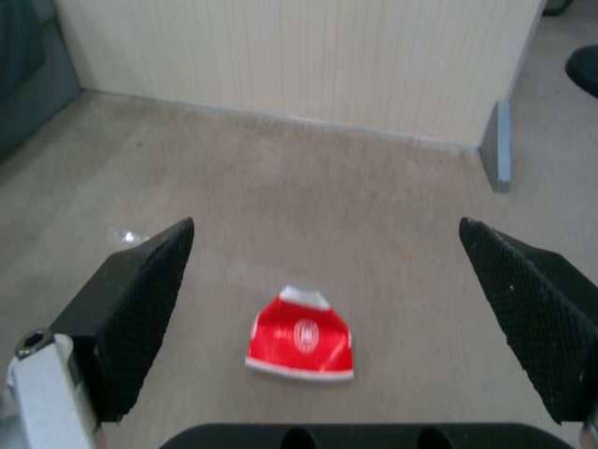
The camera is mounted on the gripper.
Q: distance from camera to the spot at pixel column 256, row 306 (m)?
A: 0.525 m
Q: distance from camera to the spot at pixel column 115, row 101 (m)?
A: 0.949 m
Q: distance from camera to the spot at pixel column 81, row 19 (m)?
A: 0.860 m
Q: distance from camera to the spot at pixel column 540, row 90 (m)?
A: 1.035 m
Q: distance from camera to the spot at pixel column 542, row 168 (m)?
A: 0.768 m
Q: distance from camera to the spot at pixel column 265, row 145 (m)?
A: 0.816 m
